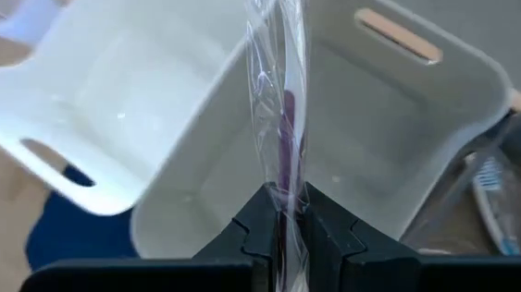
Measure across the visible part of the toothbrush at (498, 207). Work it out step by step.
Real span ≈ 2.1 cm
Opposite edges: (479, 211), (509, 205)
Span in pixels = sqrt((509 - 479)^2 + (211 - 205)^2) = 31 px
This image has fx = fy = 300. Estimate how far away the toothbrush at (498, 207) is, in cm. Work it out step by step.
Distance = focal length * real span / span in pixels = 300 * 2.1 / 31 = 20.3 cm
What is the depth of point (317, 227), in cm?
7.6
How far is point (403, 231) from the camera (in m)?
0.174
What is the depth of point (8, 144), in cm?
18.7
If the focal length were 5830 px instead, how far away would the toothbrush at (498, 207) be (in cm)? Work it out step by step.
Distance = focal length * real span / span in pixels = 5830 * 2.1 / 31 = 394.9 cm
